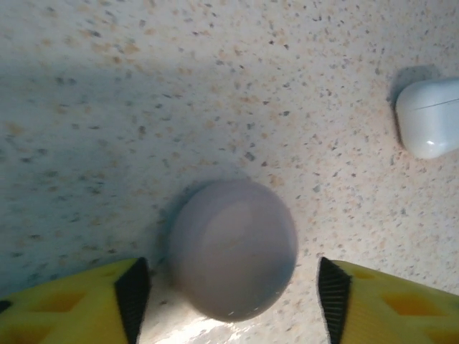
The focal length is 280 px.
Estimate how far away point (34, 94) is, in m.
0.083
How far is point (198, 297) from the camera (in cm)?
9.0
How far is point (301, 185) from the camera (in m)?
0.130
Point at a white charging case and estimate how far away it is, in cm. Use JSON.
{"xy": [427, 104], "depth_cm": 14.9}
